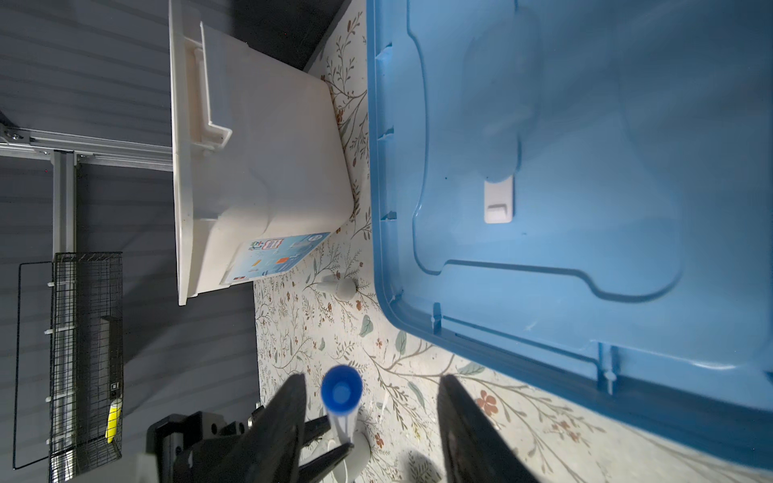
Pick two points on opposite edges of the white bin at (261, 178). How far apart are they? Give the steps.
Physical size ≈ 17.1 cm
Edges: (173, 152), (341, 145)
Size in the image = sqrt((341 - 173)^2 + (152 - 145)^2) = 168 px
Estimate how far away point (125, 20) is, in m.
0.358
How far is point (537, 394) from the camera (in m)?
0.165
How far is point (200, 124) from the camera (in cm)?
22.1
